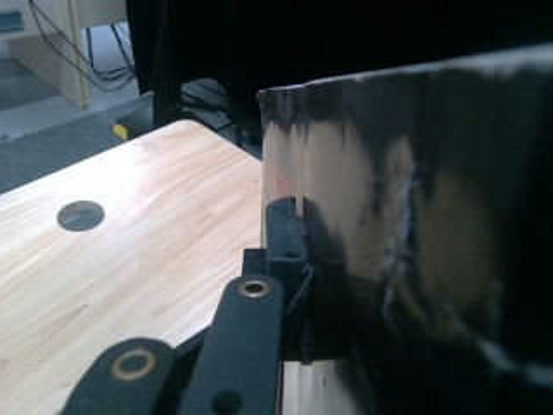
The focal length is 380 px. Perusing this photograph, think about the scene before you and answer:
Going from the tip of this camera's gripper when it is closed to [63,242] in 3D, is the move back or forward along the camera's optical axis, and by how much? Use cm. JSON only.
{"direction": "forward", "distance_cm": 27.9}

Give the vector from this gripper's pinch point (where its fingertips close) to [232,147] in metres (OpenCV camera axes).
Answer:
(-0.075, -0.100, 0.465)

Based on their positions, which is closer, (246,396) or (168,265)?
(246,396)

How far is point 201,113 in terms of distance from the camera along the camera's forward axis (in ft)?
5.56

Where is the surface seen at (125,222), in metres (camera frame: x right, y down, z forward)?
(-0.176, 0.017, 0.430)

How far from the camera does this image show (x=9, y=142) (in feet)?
4.38

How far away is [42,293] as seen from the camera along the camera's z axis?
34.8 centimetres

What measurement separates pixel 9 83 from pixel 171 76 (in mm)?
782

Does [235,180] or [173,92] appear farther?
[173,92]

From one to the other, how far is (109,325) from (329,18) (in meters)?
1.12

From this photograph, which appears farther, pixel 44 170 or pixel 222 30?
pixel 222 30

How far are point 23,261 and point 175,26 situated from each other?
1202mm

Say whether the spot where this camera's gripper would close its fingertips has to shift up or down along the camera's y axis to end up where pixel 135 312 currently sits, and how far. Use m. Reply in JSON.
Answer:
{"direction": "down", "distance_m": 0.093}

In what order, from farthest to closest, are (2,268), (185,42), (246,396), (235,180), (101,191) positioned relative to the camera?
(185,42) → (235,180) → (101,191) → (2,268) → (246,396)

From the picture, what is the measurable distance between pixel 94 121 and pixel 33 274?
1.35 metres

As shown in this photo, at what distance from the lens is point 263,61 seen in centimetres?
141.1

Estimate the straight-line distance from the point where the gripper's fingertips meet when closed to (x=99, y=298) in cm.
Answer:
31.1

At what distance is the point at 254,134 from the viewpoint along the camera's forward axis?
5.301 ft

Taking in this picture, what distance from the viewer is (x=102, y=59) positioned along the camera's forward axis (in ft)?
5.49

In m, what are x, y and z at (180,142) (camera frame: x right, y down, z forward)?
(-0.145, -0.098, 0.562)

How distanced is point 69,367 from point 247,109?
1.39 metres

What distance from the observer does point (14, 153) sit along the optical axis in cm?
130.1

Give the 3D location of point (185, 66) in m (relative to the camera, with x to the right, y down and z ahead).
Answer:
(-0.367, -0.569, 1.501)

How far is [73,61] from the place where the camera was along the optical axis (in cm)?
144.8

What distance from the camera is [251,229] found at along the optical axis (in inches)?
18.23

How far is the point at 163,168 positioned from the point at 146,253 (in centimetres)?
14.8

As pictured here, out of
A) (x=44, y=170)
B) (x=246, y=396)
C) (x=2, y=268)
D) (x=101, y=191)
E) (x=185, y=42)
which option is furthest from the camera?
(x=185, y=42)
